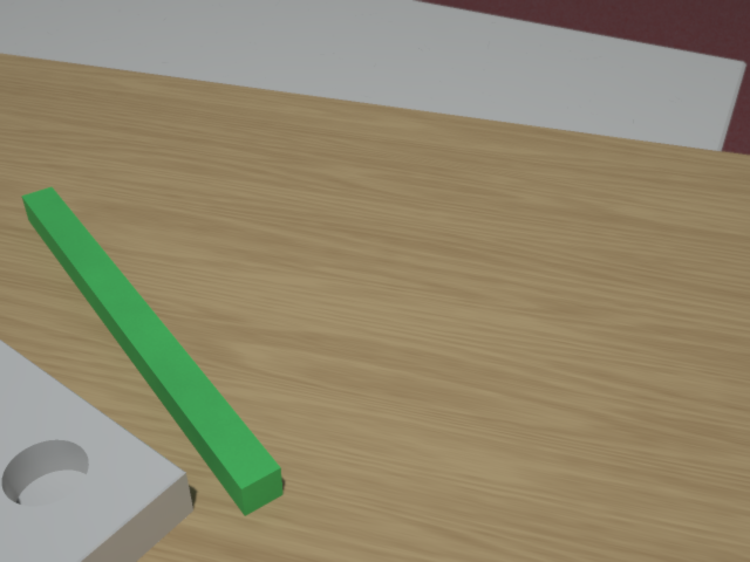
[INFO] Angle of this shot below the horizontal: 38 degrees
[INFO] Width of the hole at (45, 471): 23 mm
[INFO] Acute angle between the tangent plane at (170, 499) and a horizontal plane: 90 degrees
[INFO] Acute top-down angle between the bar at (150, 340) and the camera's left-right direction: 53 degrees
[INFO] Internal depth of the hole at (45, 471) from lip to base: 14 mm
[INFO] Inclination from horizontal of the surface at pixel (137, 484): 0 degrees
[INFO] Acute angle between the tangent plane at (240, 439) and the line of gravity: 90 degrees
